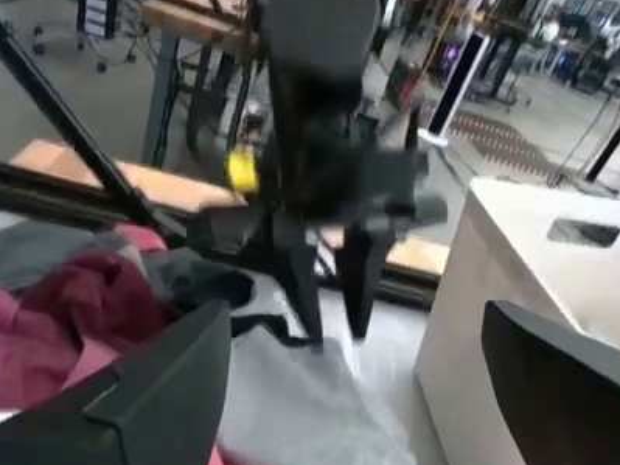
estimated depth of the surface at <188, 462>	8.1 centimeters.
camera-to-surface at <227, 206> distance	30.3 centimeters.
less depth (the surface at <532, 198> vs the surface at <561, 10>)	The surface at <532, 198>.
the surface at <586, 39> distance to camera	440.7 centimeters.
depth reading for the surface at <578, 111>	461.1 centimeters.
